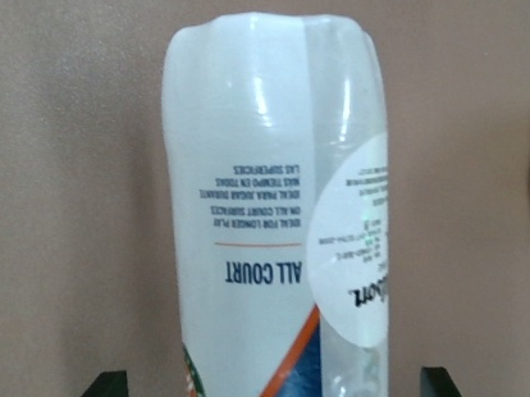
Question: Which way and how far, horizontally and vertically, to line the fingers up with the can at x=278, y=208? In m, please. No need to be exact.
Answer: right 0.00 m and up 0.06 m

